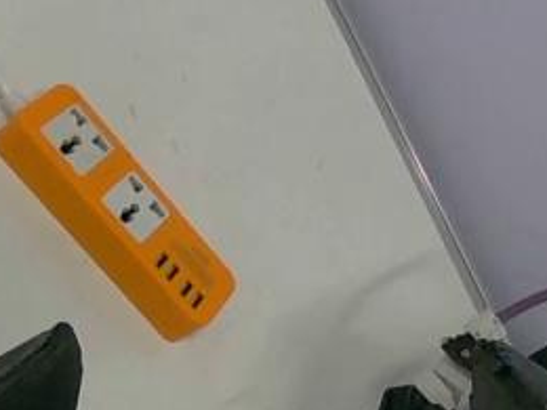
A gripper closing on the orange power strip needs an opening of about 5.5 cm.
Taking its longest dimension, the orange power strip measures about 15.7 cm.
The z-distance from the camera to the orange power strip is 44.7 cm.
